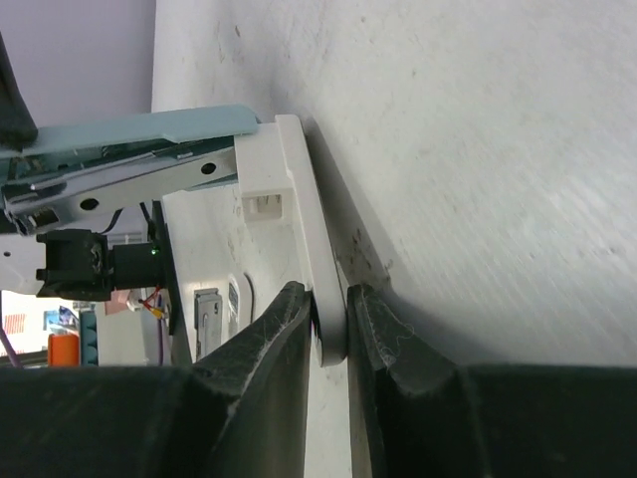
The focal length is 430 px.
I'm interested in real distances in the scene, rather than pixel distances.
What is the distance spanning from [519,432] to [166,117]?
17.5 cm

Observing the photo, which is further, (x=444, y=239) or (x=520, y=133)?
(x=444, y=239)

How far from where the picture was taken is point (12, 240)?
50.6 centimetres

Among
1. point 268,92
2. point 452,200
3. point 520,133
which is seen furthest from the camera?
point 268,92

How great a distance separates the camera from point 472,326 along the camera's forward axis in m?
0.11

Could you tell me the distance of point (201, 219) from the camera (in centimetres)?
39.8

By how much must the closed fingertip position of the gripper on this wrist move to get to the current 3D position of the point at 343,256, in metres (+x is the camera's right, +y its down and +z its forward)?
(0.006, -0.011, 0.016)

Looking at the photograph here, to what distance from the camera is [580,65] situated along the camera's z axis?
0.08 metres

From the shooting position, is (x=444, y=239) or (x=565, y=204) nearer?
(x=565, y=204)

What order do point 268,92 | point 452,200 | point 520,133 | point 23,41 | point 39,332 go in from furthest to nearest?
point 39,332, point 23,41, point 268,92, point 452,200, point 520,133

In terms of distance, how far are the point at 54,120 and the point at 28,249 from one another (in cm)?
30.0

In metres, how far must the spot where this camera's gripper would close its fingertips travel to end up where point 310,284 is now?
0.01

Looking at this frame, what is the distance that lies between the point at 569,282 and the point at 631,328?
1.4cm

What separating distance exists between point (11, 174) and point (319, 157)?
11.2 cm

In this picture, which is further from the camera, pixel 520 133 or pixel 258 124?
pixel 258 124

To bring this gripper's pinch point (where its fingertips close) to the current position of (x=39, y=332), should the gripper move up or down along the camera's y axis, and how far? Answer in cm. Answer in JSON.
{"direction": "down", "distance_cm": 60.2}

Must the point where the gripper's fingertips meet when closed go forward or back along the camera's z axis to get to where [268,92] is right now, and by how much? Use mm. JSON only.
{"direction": "forward", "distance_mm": 80}

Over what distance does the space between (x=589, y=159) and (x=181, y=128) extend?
14.3 centimetres

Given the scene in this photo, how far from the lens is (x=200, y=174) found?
0.18m

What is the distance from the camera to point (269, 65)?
0.740 ft

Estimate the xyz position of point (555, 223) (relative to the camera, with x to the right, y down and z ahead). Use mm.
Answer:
(49, -3, 86)

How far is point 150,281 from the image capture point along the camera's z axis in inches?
23.58

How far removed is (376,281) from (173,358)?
527 mm

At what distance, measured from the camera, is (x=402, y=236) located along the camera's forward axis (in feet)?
0.43

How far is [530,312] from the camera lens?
3.65 inches

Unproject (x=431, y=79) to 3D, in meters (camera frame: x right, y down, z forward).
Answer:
(0.031, -0.044, 0.117)

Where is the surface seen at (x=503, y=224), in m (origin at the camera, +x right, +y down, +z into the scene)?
(0.043, -0.003, 0.098)
